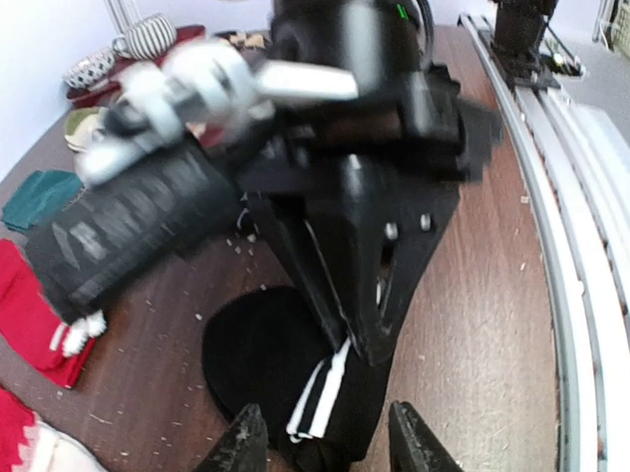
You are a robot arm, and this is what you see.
Measured from the camera, point <356, 302> is 4.3 inches away.
The actual distance between point <317, 45> and point <435, 155> is close to 2.0 inches.
In camera coordinates, point <435, 155> has a depth of 3.4 inches.
Comparing point <317, 45> and point <421, 326>, the smaller distance from the camera belongs to point <317, 45>.
